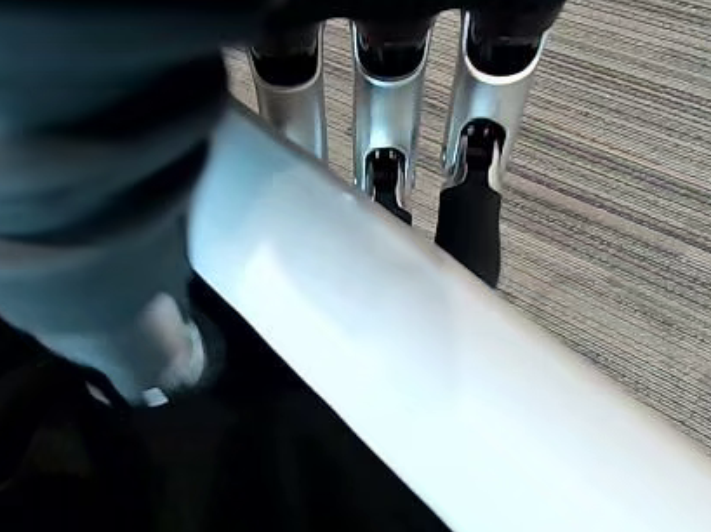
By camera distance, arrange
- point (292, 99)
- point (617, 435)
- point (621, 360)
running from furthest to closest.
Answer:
point (621, 360), point (292, 99), point (617, 435)

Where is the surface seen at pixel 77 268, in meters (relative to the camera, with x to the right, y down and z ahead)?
(-0.033, 0.000, 0.065)

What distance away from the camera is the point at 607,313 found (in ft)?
1.688

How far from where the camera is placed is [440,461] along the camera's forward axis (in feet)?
0.228

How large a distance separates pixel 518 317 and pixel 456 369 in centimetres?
1.1

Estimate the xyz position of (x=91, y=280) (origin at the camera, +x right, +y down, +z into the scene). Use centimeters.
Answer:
(-3.3, 0.2, 6.8)

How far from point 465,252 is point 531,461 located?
9.5 cm

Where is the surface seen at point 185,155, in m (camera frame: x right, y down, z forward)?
(-0.019, -0.012, 0.063)

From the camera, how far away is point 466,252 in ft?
0.510

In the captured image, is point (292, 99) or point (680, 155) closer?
point (292, 99)

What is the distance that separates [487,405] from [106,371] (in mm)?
67

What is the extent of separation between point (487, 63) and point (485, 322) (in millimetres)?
74

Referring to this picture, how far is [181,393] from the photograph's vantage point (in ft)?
0.370

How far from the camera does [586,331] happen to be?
513 millimetres

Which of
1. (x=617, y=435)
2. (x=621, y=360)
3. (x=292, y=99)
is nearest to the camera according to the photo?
(x=617, y=435)

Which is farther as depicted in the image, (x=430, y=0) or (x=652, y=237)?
(x=652, y=237)

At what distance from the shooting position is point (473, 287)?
2.91 inches

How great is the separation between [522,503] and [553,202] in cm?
53.5

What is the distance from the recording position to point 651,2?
1.985ft

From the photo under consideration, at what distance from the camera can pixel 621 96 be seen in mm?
580

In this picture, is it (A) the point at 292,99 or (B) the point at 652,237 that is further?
(B) the point at 652,237

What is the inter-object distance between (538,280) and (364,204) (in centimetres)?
49.1

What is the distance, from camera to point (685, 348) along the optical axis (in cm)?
49.0
